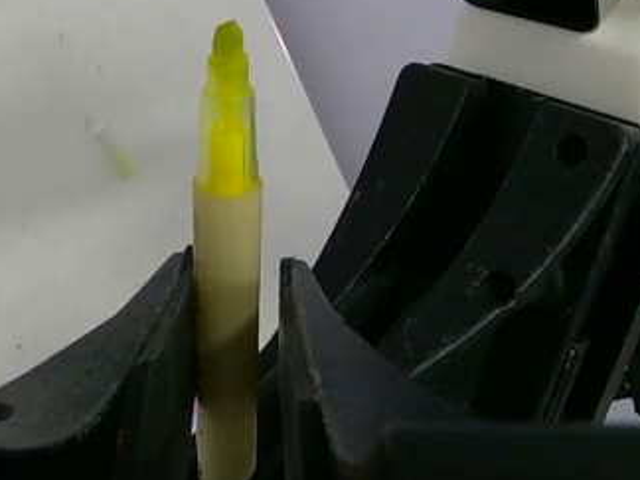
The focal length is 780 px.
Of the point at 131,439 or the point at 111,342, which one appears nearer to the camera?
the point at 131,439

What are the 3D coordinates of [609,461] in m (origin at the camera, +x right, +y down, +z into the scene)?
(0.013, 0.010, 0.036)

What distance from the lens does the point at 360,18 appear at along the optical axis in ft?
2.58

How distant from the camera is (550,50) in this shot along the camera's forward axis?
0.19 meters

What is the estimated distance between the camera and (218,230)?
0.424ft

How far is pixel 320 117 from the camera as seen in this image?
2.773 feet

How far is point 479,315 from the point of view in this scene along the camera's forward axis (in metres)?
0.16

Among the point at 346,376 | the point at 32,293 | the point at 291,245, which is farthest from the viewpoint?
the point at 291,245

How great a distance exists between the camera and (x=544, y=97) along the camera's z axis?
0.18 meters

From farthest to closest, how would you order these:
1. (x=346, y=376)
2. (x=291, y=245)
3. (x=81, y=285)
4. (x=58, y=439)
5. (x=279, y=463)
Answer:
1. (x=291, y=245)
2. (x=81, y=285)
3. (x=279, y=463)
4. (x=346, y=376)
5. (x=58, y=439)

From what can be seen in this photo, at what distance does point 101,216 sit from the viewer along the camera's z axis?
0.50 metres

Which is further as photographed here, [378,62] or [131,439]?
[378,62]

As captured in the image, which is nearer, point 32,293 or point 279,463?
point 279,463

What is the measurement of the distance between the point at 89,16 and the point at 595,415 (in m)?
0.47

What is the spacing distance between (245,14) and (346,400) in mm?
682

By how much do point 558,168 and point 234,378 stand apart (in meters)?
0.08

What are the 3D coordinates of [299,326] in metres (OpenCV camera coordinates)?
(-0.003, 0.012, 0.108)

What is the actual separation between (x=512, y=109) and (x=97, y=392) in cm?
13.0

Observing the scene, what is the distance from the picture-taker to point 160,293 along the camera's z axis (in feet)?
0.40

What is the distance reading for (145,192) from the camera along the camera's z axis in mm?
544

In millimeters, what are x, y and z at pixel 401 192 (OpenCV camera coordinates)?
(19, -11, 181)

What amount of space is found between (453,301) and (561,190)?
0.03 m

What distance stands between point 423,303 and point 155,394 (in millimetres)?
87
